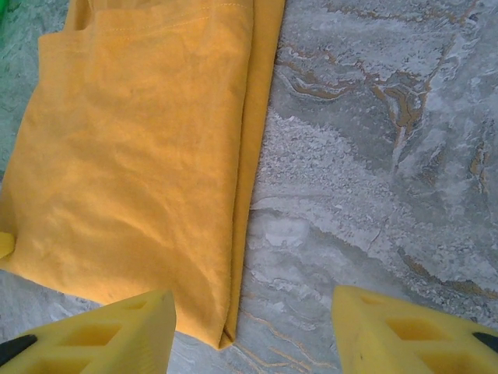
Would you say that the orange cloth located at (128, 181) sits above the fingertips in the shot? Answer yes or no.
Yes.
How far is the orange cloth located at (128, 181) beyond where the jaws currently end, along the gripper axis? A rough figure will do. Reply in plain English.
Roughly 12cm ahead of the tips.
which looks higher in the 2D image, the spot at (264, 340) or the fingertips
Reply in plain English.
In the 2D image, the fingertips appear higher than the spot at (264, 340).
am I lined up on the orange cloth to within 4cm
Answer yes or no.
no
